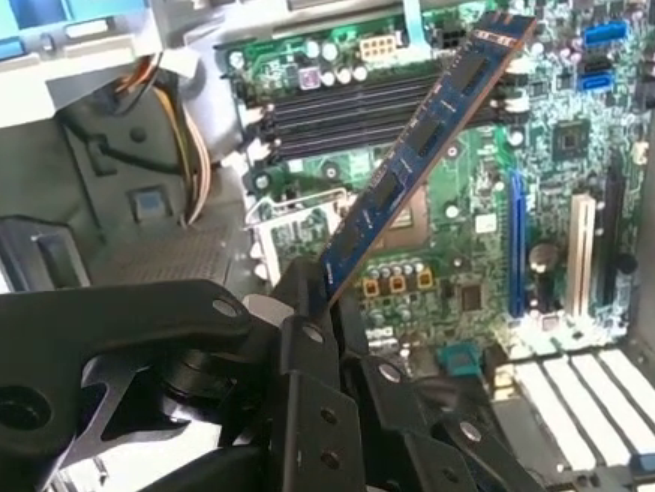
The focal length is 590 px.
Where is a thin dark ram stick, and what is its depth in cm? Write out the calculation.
Location: (465, 86)
Edges: (326, 289), (512, 15)
Size in pixels = √((512 - 326)² + (289 - 15)²) = 331 px
Actual size ≈ 7.3 cm
Distance from the camera = focal length · actual size / size in pixels = 590 · 7.3 / 331 = 13.0 cm
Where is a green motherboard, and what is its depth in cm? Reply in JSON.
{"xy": [324, 96], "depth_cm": 34.1}
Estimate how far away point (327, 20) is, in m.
0.336
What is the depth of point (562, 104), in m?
0.350
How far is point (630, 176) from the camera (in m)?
0.371
